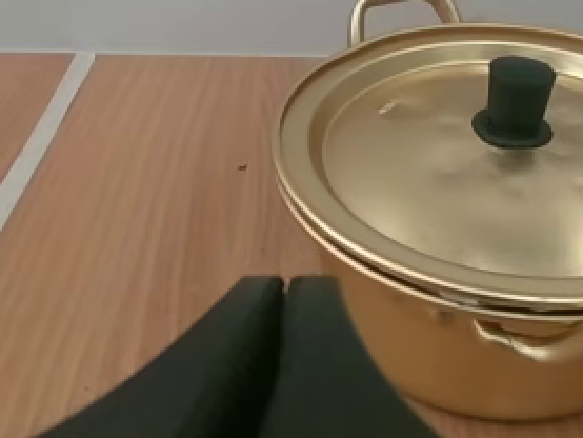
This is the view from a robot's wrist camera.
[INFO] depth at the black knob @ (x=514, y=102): 27 centimetres
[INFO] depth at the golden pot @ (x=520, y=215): 25 centimetres
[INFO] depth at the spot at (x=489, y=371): 26 centimetres
